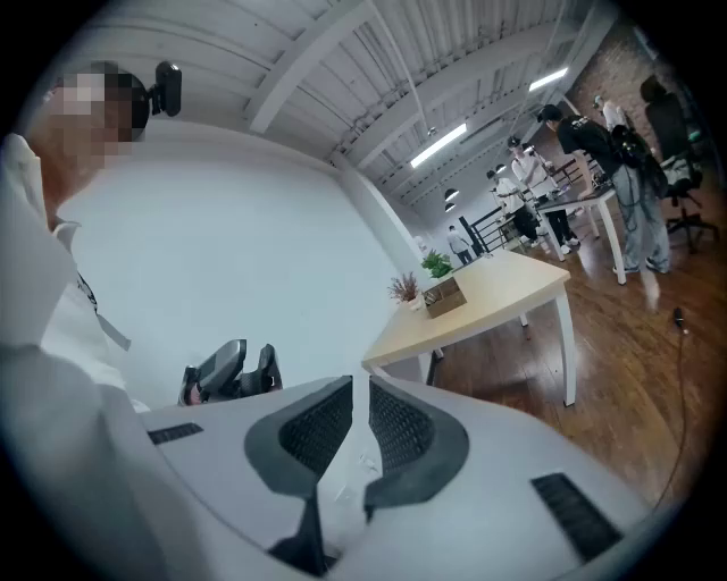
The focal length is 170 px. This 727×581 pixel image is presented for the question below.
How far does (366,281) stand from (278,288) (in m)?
0.763

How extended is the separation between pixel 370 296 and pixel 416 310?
37.2 centimetres

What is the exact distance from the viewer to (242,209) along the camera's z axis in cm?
82.8

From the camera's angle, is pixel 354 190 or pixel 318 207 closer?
pixel 318 207

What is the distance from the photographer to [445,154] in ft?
11.465

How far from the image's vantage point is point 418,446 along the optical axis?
56 mm

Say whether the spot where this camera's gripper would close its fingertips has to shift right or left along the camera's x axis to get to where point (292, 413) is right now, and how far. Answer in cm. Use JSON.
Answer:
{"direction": "left", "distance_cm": 2.2}

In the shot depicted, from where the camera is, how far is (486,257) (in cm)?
117.1

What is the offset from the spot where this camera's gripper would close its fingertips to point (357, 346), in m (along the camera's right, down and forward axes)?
(-0.015, 0.269, 0.892)

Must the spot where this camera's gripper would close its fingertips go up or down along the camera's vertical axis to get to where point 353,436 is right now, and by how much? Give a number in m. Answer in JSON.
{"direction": "down", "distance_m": 0.639}

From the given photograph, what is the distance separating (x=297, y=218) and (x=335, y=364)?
1028 millimetres

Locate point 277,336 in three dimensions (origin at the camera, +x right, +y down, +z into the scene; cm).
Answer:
(-36.2, 19.0, 69.3)

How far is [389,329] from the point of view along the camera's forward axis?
1168mm

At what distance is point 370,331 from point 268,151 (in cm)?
185.3

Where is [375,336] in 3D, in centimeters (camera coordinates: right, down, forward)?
(10.1, 30.2, 116.3)

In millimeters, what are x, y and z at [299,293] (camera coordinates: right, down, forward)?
(-327, 2, 882)

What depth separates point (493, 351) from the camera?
124.6cm

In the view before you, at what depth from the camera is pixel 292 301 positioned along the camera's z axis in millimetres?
831

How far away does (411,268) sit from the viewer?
2.103 metres

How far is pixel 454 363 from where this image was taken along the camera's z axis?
1.471 meters

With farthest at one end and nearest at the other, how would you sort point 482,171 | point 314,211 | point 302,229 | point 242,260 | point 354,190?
point 482,171 > point 354,190 > point 314,211 > point 302,229 > point 242,260

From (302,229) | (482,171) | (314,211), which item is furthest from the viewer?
(482,171)

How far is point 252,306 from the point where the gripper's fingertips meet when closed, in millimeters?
727

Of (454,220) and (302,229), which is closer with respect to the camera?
(302,229)

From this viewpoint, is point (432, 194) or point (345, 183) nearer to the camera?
point (345, 183)

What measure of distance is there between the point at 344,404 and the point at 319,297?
2.976 ft

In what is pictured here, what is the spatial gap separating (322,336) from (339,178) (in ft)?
7.490
